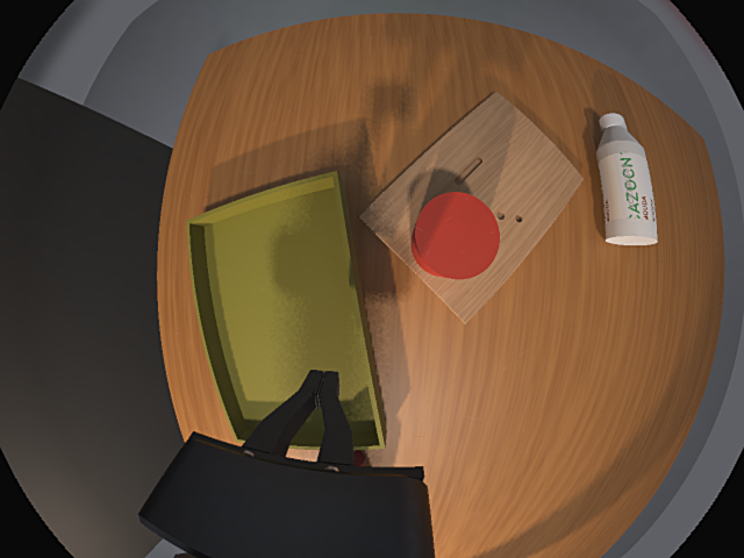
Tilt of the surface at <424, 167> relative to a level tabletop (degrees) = 0
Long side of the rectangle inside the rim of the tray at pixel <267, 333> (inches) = 8
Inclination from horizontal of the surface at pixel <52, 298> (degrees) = 90
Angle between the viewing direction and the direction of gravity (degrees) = 6
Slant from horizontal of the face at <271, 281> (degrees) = 0
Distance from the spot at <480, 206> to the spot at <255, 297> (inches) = 7
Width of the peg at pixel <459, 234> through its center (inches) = 2
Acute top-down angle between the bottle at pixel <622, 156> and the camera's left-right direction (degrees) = 87
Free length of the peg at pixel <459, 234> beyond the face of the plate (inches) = 2
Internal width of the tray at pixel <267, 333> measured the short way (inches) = 6
